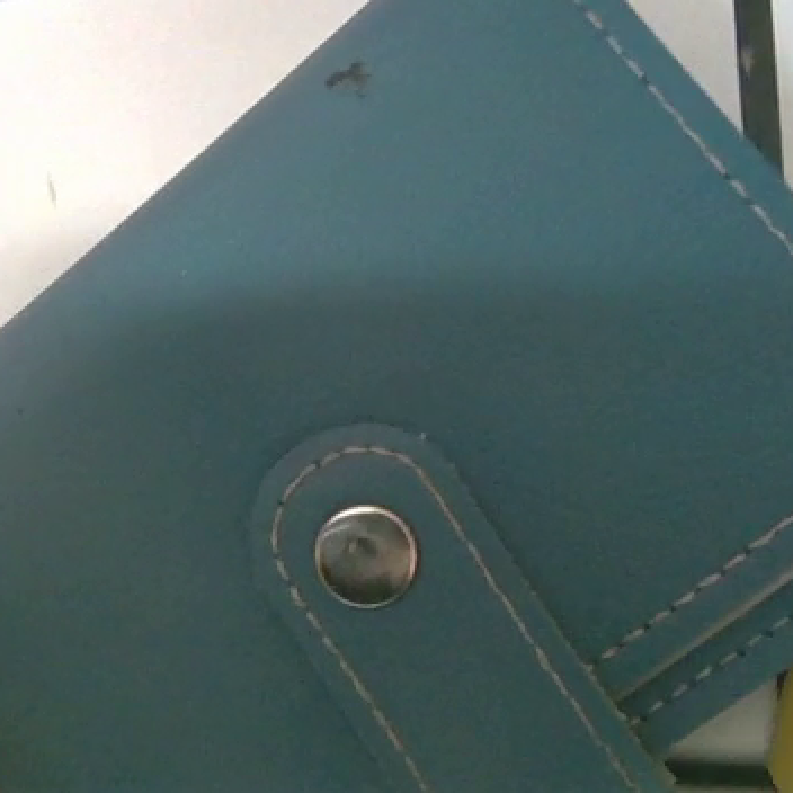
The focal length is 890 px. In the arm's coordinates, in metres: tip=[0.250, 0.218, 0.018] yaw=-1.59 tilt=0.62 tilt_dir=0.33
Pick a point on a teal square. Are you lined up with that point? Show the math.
Teal square: at (377, 429)
Going straight down, the gripper lands at: (350, 698)
Offset right in the picture ≈ 0.006 m
Offset up in the picture ≈ 0.027 m
Picture right, in the arm's axes = (cos(yaw), sin(yaw)) = (cos(-1.59), sin(-1.59)) = (-0.019, -1.000)
Picture up, in the arm's axes = (-sin(yaw), cos(yaw)) = (1.000, -0.019)
Move = offset right × picture right + offset up × picture up = 0.006 × (-0.019, -1.000) + 0.027 × (1.000, -0.019) = (0.027, -0.007) m
New position = tip + move = (0.250, 0.218) + (0.027, -0.007) = (0.277, 0.211) m
Length of the move = √(0.027² + (-0.007)²) = 0.028 m
Lined up (within 0.02 m)? 0.028 ≥ 0.02, so no
